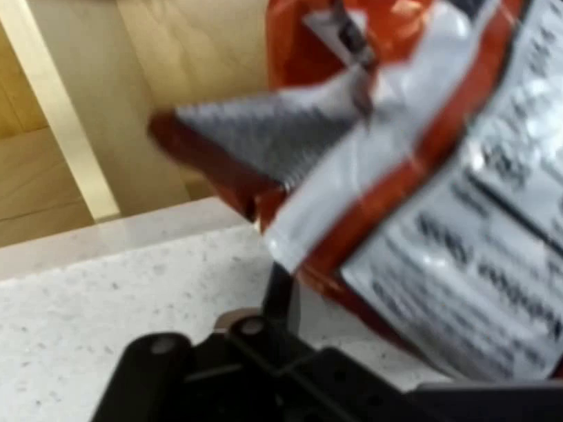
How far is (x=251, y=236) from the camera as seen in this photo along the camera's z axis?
15.8 cm

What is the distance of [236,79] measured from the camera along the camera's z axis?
0.967ft

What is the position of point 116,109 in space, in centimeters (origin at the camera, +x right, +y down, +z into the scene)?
(-7.7, -4.8, 25.3)

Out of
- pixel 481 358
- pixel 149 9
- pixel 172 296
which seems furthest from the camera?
pixel 149 9

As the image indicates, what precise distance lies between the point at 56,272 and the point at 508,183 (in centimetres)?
14.0

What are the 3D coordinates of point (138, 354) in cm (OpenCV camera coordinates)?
(-3.0, 3.0, 10.9)

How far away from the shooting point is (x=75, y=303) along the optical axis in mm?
172

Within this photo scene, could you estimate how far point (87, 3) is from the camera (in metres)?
0.254

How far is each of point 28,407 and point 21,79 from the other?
3.191 feet

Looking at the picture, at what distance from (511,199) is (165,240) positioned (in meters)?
0.106

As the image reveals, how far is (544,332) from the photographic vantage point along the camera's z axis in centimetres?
11.0

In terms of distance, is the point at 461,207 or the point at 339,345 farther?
the point at 339,345

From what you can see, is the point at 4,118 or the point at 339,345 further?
the point at 4,118

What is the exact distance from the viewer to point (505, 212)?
0.341 ft

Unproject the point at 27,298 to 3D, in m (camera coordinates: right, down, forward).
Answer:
(-0.082, 0.029, 0.174)

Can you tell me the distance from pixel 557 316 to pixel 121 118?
0.211 m

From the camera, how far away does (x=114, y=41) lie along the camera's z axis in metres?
0.270

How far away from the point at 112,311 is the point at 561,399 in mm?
135

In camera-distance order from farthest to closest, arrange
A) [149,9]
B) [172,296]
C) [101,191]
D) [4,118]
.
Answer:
[4,118] > [149,9] > [101,191] > [172,296]

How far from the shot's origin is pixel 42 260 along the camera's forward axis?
0.594ft

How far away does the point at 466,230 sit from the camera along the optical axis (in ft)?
0.345
